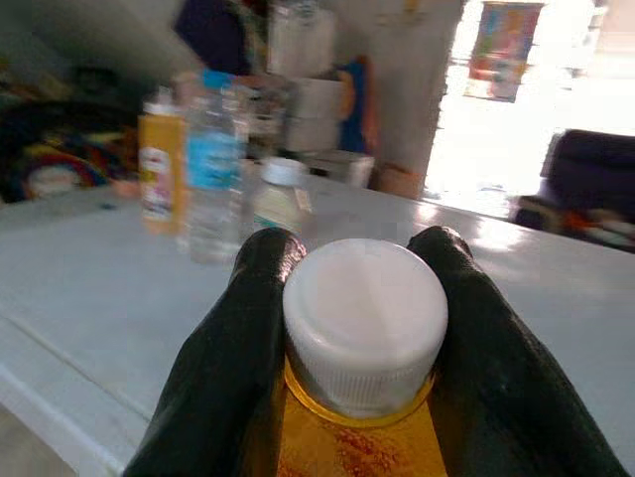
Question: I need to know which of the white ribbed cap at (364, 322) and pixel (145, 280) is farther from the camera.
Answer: pixel (145, 280)

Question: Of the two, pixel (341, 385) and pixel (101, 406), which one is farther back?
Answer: pixel (101, 406)

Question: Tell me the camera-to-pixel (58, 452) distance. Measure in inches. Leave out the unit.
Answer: 8.8

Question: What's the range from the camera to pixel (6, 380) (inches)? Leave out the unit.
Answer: 10.4

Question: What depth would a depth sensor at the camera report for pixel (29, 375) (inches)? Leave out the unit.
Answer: 10.6

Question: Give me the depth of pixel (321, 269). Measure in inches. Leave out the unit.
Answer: 2.7

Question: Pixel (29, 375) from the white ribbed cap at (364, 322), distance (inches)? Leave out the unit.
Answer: 11.9

